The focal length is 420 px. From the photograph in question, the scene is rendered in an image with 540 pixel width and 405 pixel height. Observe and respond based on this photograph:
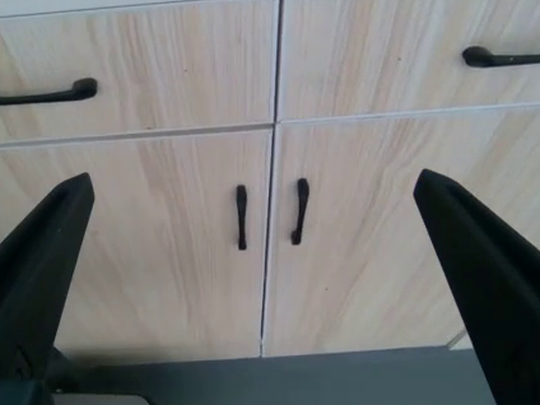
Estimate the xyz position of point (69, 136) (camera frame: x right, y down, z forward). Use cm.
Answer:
(-21.6, -7.0, 42.8)

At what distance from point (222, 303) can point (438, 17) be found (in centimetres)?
66.9

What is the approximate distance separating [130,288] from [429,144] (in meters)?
0.56

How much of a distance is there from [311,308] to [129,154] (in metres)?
0.61

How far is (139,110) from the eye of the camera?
0.41 meters

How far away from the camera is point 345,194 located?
2.000 feet

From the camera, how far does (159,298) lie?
2.682ft

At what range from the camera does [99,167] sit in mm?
475

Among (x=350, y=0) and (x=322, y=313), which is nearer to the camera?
(x=350, y=0)

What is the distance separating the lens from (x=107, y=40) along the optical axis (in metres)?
0.34

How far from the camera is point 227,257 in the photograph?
718 mm

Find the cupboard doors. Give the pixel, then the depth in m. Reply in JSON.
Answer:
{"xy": [139, 240], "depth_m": 0.631}

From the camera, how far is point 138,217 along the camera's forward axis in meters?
0.57

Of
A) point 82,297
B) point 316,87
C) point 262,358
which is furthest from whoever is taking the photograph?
point 262,358

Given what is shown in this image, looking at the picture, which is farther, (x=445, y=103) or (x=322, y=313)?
(x=322, y=313)

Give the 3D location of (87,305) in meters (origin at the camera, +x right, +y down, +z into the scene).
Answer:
(-0.364, 0.205, 0.793)

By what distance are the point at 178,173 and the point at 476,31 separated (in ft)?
1.13

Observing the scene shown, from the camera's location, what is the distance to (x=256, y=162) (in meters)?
0.51
